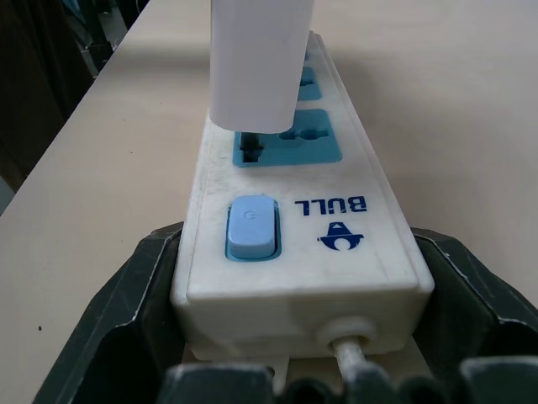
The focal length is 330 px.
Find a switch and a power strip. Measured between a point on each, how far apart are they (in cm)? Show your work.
Switch: at (250, 225), depth ≈ 7.3 cm
Power strip: at (348, 273), depth ≈ 6.7 cm
Difference in the image plane ≈ 2.2 cm
Depth difference = 7.3 - 6.7 = 0.6 cm
Total distance = √(difference in the image plane² + depth difference²) = √(2.2² + 0.6²) = 2.3 cm
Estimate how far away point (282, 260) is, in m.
0.070
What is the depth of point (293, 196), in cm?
8.3
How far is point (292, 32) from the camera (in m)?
0.069
